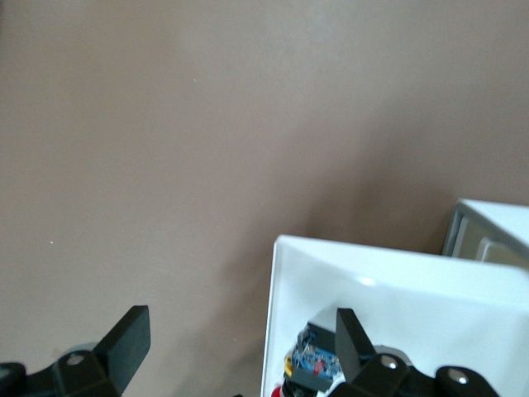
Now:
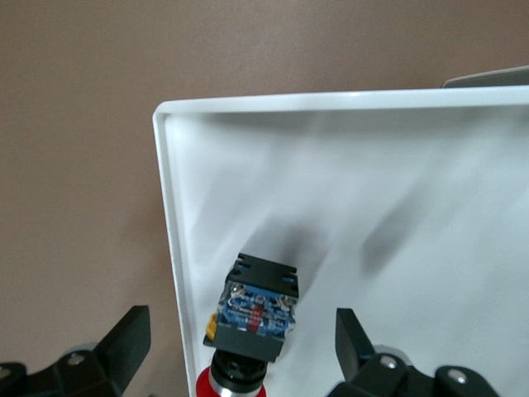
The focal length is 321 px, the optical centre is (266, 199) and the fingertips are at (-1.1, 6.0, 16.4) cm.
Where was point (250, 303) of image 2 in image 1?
[317, 358]
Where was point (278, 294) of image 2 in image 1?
[334, 354]
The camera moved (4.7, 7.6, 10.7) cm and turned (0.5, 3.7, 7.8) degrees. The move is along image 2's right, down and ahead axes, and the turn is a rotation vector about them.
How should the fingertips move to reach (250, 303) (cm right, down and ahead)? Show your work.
In image 1: (317, 358)
Lens distortion: small
Without the rotation = (317, 358) rotated by (-0.5, -3.7, -7.8) degrees = (317, 353)
Disparity in x = 317 - 250 = 67 px
Pixels from centre = 317 - 266 = 51 px
Depth = (focal length · move right - pixels from centre · move ahead) / disparity = (321 · 4.7 - 51 · 10.7) / 67 = (1508.7 - 545.7) / 67 = 963 / 67 = 14.4 cm
Right of the camera = (x - centre x) · depth / focal length = (250 - 266) · 14.4 / 321 = -0.7 cm
Down from the camera = (y - centre y) · depth / focal length = (303 - 199) · 14.4 / 321 = 4.7 cm
From the fingertips = (right, down, depth) - fingertips = (-0.7, 4.7, 14.4) - (-1.1, 6.0, 16.4) = (0.4, -1.3, -2.0) cm
Would the fingertips close on that exact spot? maybe
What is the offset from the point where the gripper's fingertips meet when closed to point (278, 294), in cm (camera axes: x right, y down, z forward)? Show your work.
In image 1: (334, 354)
Lens distortion: small
Without the rotation = (334, 354) rotated by (-0.5, -3.7, -7.8) degrees = (333, 346)
Disparity in x = 333 - 278 = 55 px
Pixels from centre = 333 - 266 = 67 px
Depth = (focal length · move right - pixels from centre · move ahead) / disparity = (321 · 4.7 - 67 · 10.7) / 55 = (1508.7 - 716.9) / 55 = 791.8 / 55 = 14.4 cm
Right of the camera = (x - centre x) · depth / focal length = (278 - 266) · 14.4 / 321 = 0.5 cm
Down from the camera = (y - centre y) · depth / focal length = (294 - 199) · 14.4 / 321 = 4.3 cm
From the fingertips = (right, down, depth) - fingertips = (0.5, 4.3, 14.4) - (-1.1, 6.0, 16.4) = (1.6, -1.7, -2.0) cm
Would the fingertips close on that exact spot? no
